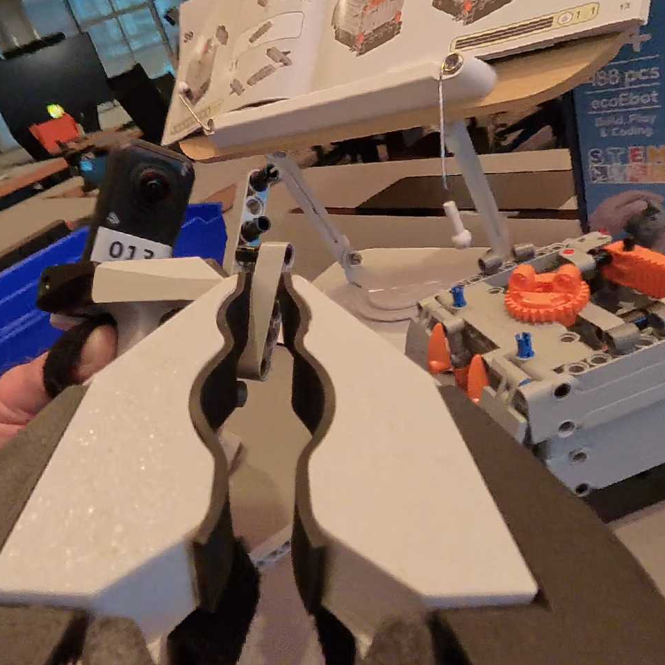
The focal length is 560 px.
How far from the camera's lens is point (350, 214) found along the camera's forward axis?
0.71m

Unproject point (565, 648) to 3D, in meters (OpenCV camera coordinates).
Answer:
(0.024, 0.033, 0.063)

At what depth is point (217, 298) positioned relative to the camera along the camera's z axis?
0.12 meters

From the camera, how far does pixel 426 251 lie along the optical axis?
531mm

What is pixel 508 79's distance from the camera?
300 mm

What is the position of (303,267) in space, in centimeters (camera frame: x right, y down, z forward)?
(-3.7, -6.9, 59.7)

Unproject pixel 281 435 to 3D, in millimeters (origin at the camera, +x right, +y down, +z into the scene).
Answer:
(-37, 67, 365)

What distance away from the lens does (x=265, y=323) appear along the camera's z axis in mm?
143

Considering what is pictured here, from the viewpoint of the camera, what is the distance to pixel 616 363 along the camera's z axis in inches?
7.67

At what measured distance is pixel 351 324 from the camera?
4.43 inches

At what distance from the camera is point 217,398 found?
0.328 ft

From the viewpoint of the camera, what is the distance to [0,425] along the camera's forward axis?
216 millimetres
